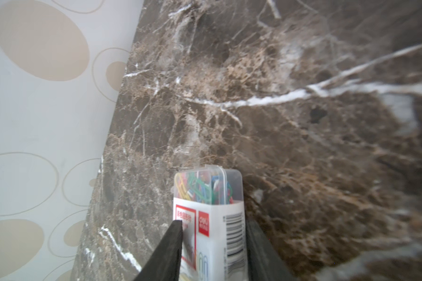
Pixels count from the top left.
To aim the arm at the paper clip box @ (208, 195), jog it 2 millimetres to the left and 25 millimetres up.
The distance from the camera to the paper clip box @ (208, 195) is 85 millimetres.
